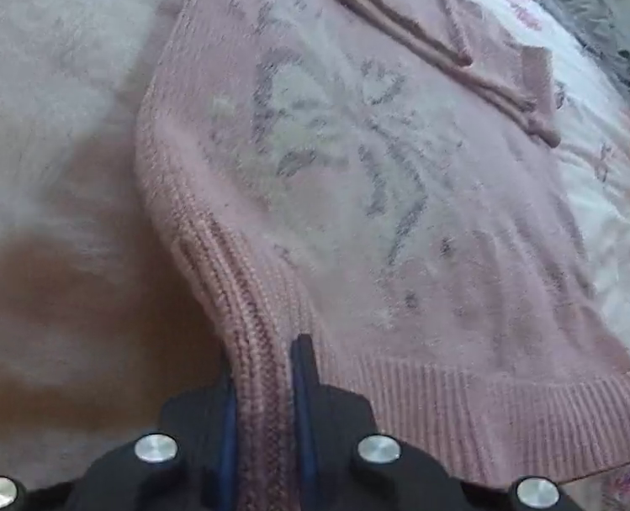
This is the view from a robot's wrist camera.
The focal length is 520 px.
**What depth would a depth sensor at the camera report for point (482, 295), in millimeters? Answer in a sentence.**
The depth is 329 mm.

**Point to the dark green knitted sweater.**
This image doesn't seem to have a dark green knitted sweater in it.

**Where in the image can you see a pink knit sweater?**
(372, 178)

